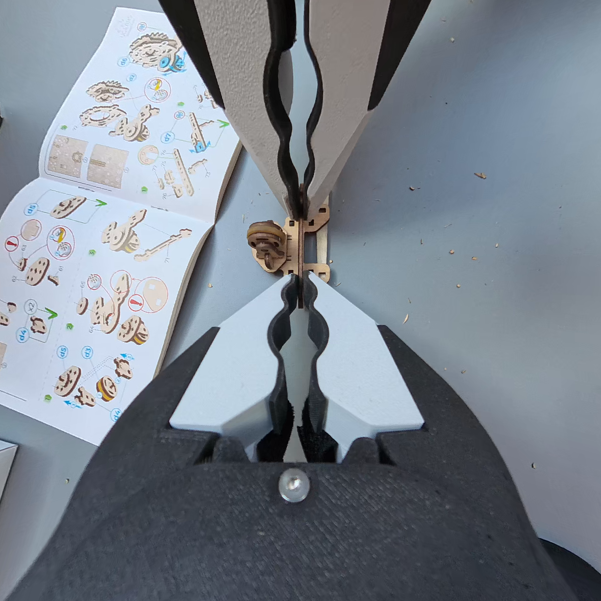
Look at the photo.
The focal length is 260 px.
Can you tell how far pixel (263, 39) is from the camera (millimetres)? ~91 mm.
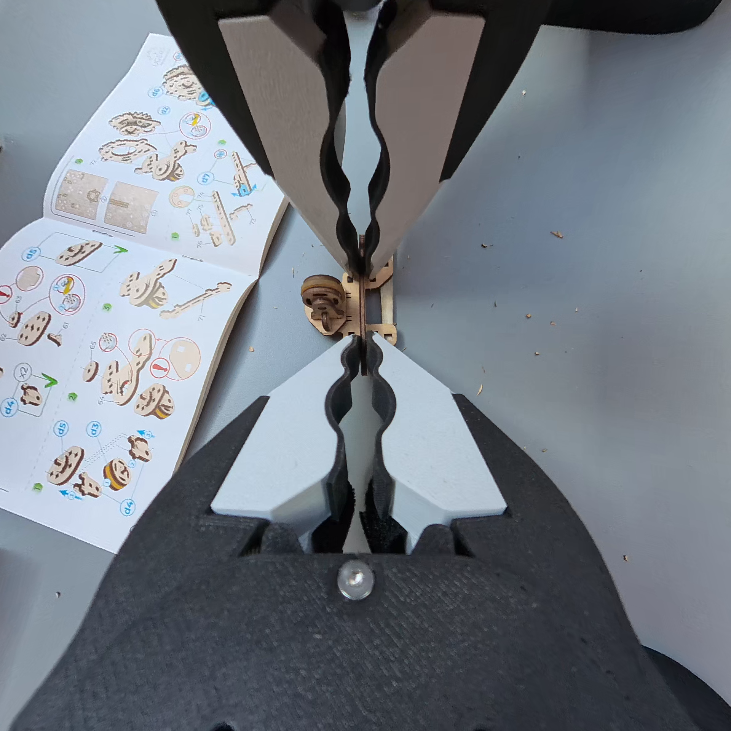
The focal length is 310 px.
Can you tell how far pixel (720, 695) is from the camera (millimetres)? ~127 mm.
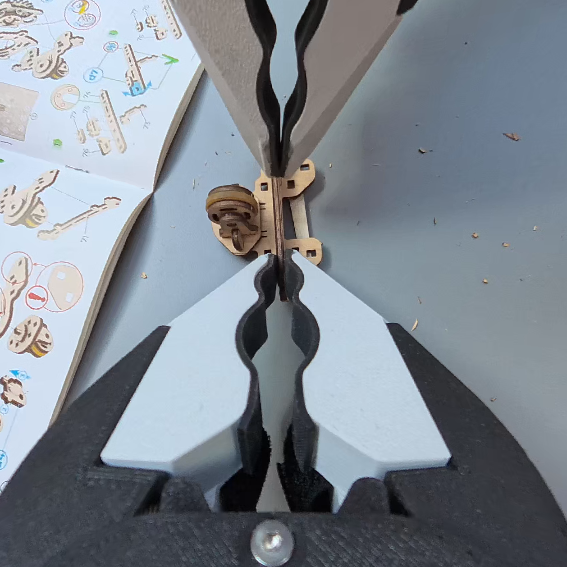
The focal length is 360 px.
Can you tell how far pixel (168, 25) is from the camera (millimetres)? ~196 mm.
